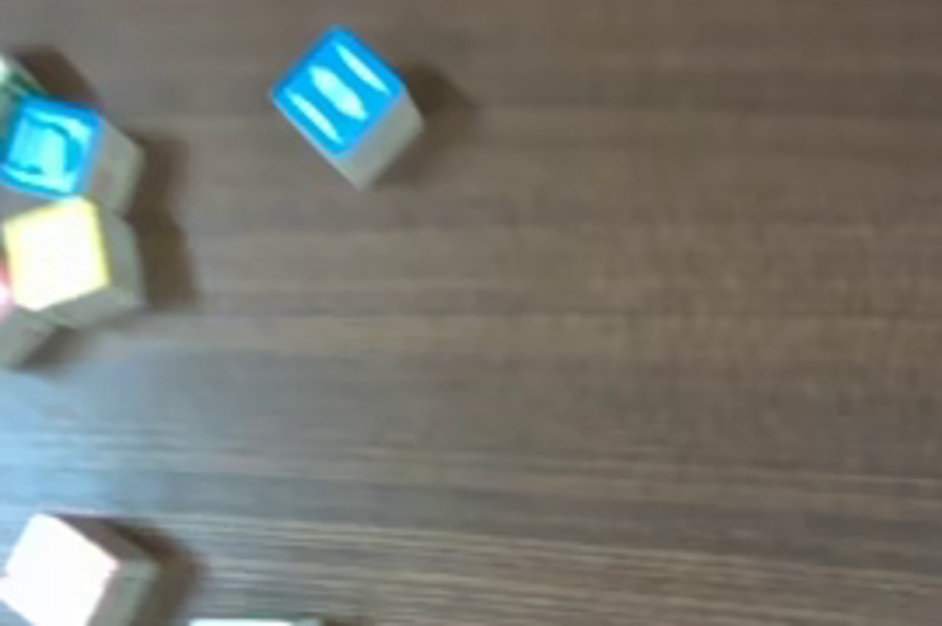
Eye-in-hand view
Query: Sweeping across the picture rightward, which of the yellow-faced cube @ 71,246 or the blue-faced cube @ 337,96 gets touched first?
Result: the yellow-faced cube
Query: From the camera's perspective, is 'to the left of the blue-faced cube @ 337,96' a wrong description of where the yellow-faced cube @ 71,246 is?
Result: no
